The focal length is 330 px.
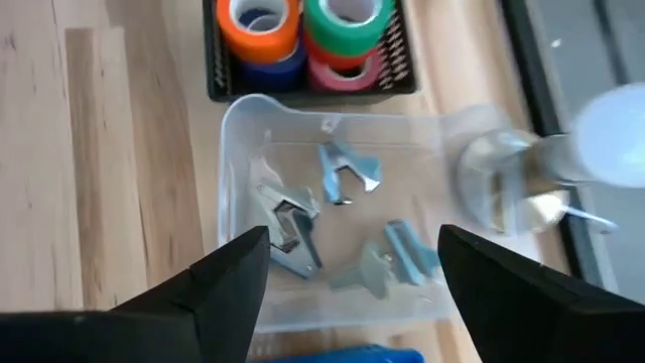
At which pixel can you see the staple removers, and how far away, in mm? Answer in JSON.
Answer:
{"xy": [287, 234], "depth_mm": 246}

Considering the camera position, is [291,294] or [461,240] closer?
[461,240]

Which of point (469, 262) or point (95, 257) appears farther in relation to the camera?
point (95, 257)

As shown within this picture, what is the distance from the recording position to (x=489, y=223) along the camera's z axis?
0.914 feet

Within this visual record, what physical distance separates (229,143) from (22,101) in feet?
0.609

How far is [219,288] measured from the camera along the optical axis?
67mm

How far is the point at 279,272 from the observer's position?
264mm

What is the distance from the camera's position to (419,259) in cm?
25.5

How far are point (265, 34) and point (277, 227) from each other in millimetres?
142

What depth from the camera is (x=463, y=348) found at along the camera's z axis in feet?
0.917

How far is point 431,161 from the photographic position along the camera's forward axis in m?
0.302

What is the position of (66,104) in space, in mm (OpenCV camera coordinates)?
(-210, -61, 258)

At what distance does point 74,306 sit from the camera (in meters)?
0.237

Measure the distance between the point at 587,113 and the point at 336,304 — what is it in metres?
0.216

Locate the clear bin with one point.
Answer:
[333,216]

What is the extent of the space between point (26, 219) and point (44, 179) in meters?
0.031

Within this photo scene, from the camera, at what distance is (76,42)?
26.7 centimetres

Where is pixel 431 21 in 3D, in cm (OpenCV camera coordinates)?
(10.2, -15.8, 32.6)
